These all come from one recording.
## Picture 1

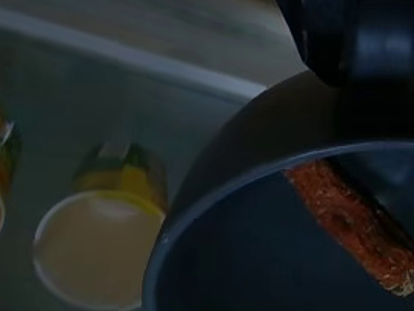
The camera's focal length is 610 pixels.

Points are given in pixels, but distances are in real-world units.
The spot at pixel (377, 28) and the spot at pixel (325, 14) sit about 0.9 cm from each other.
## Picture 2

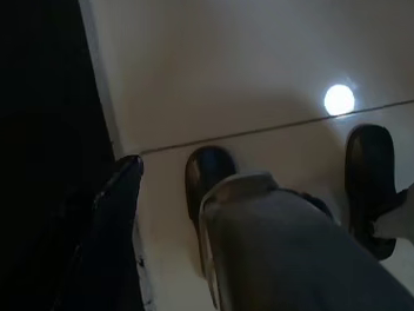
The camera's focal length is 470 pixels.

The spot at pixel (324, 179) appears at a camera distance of 63.2 cm.
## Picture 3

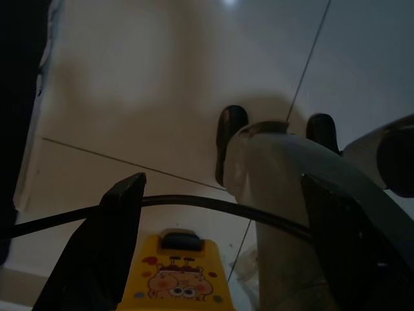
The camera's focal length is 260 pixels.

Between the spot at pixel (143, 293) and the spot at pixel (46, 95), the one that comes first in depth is the spot at pixel (143, 293).
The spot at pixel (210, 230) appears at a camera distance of 64.0 cm.
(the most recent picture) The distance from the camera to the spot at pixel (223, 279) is 49.4 cm.
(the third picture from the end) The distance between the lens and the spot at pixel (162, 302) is 12.1 cm.
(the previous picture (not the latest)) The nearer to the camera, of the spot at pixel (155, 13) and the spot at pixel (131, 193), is the spot at pixel (131, 193).
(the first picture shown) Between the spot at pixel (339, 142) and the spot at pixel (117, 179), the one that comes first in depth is the spot at pixel (339, 142).
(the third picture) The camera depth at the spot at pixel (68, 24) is 51.9 cm.
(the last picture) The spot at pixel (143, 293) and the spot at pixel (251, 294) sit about 37.4 cm from each other.
